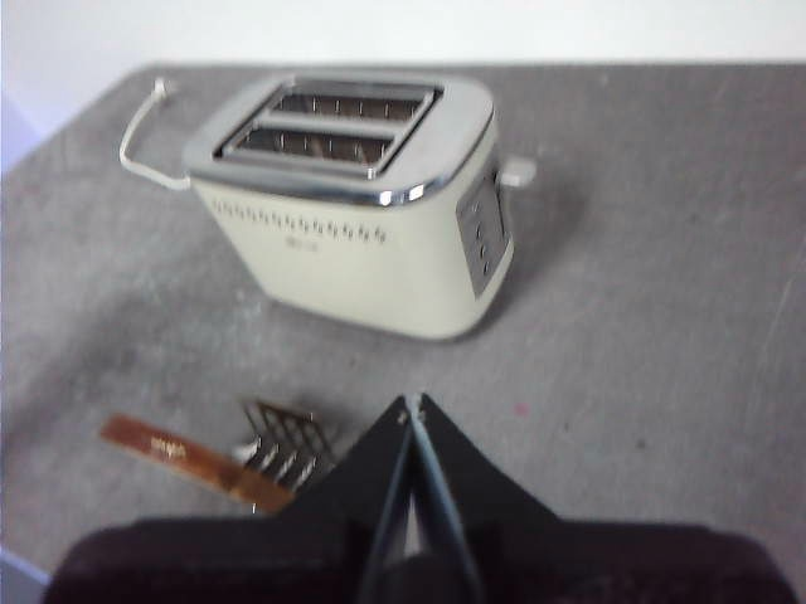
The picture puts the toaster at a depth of 38.1 cm.
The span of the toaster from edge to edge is 27.3 cm.
